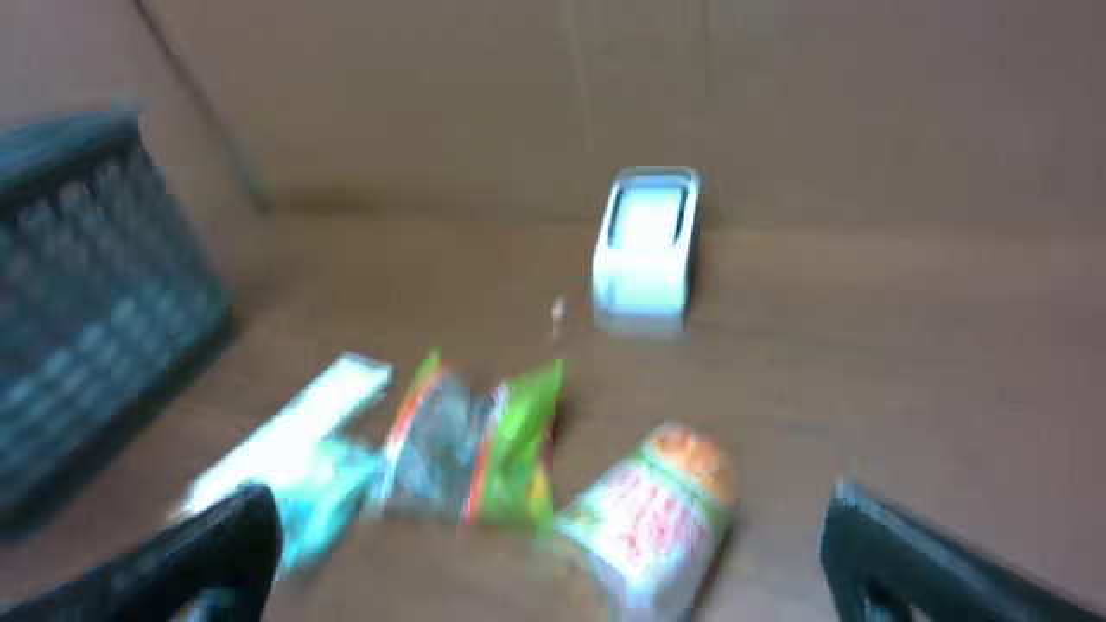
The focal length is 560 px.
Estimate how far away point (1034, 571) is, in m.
0.315
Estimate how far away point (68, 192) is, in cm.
51.4
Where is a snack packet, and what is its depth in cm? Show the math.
Pixel: (467, 477)
Endpoints: (390, 433), (547, 445)
Size in the image = √((547 − 390)² + (445 − 433)²) = 157 px
Real size ≈ 12.2 cm
Distance from the camera = focal length × real size / size in the image = 560 × 12.2 / 157 = 43.5 cm
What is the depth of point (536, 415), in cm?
43.0
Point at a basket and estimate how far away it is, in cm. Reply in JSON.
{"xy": [113, 299], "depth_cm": 56.3}
